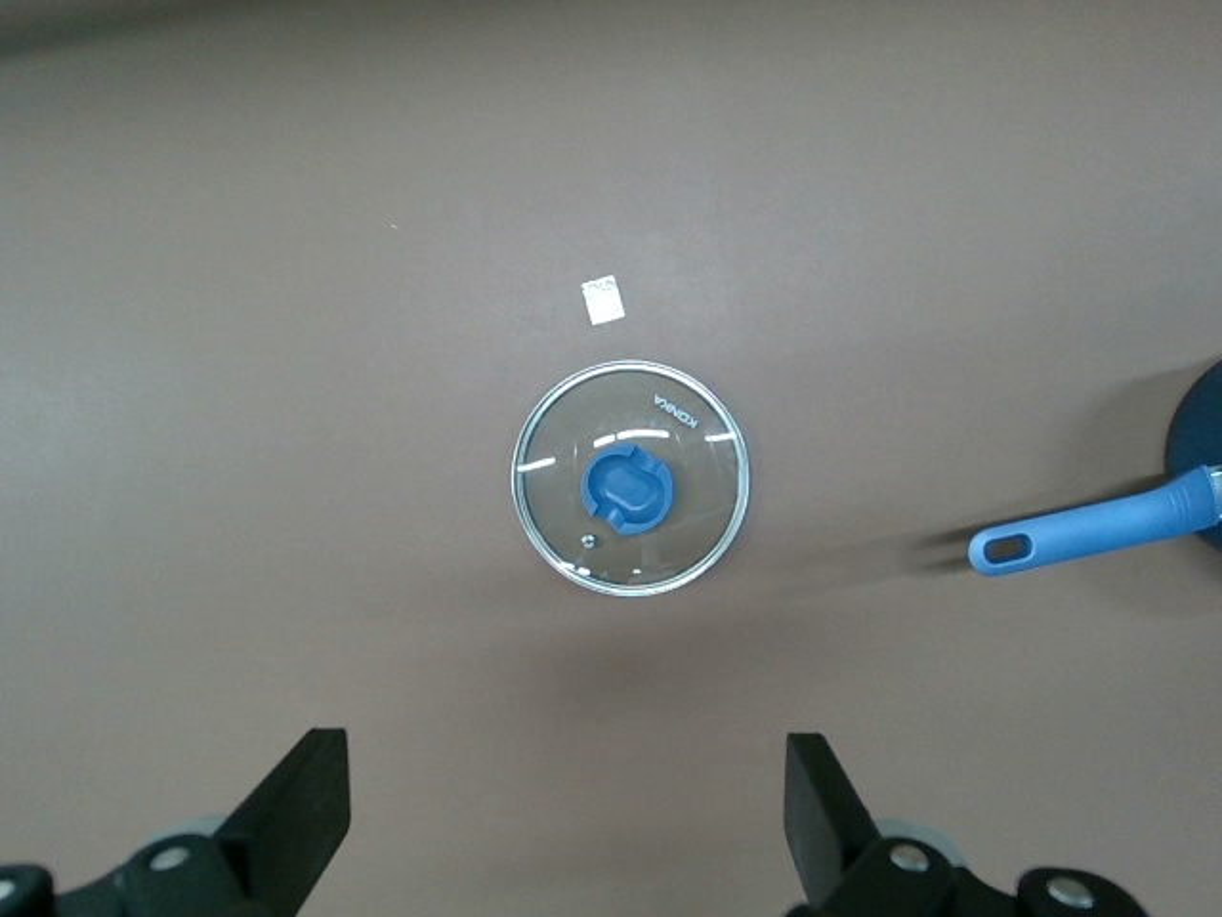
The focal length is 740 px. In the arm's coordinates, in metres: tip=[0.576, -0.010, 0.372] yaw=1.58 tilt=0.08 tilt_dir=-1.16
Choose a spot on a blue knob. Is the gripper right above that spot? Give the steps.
Blue knob: at (625, 482)
Where the gripper would land: (636, 501)
Gap right in the image ≈ -0.008 m
Gap up in the image ≈ 0.013 m
Image right, in the arm's axes = (cos(yaw), sin(yaw)) = (cos(1.58), sin(1.58)) = (-0.009, 1.000)
Image up, in the arm's axes = (-sin(yaw), cos(yaw)) = (-1.000, -0.009)
Move = gap right · image right + gap up · image up = -0.008 · (-0.009, 1.000) + 0.013 · (-1.000, -0.009) = (-0.013, -0.008) m
Target = tip + move = (0.576, -0.010) + (-0.013, -0.008) = (0.563, -0.018) m
Distance to move = √((-0.013)² + (-0.008)²) = 0.015 m
Lined up (within 0.02 m)? 0.015 < 0.02, so yes
